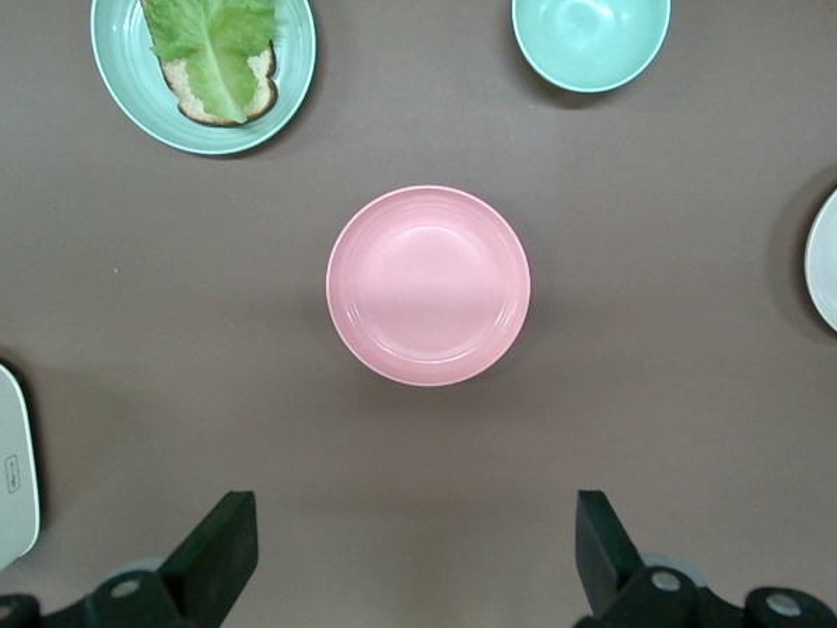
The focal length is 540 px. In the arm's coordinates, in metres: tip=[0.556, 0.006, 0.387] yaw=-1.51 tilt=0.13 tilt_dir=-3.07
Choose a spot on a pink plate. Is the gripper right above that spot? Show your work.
Pink plate: at (427, 272)
Going straight down, the gripper lands at: (441, 276)
Offset right in the picture ≈ -0.014 m
Offset up in the picture ≈ 0.005 m
Picture right, in the arm's axes = (cos(yaw), sin(yaw)) = (cos(-1.51), sin(-1.51)) = (0.061, -0.998)
Picture up, in the arm's axes = (-sin(yaw), cos(yaw)) = (0.998, 0.061)
Move = offset right × picture right + offset up × picture up = -0.014 × (0.061, -0.998) + 0.005 × (0.998, 0.061) = (0.004, 0.014) m
New position = tip + move = (0.556, 0.006) + (0.004, 0.014) = (0.560, 0.020) m
Distance to move = √(0.004² + 0.014²) = 0.015 m
Lined up (within 0.02 m)? 0.015 < 0.02, so yes
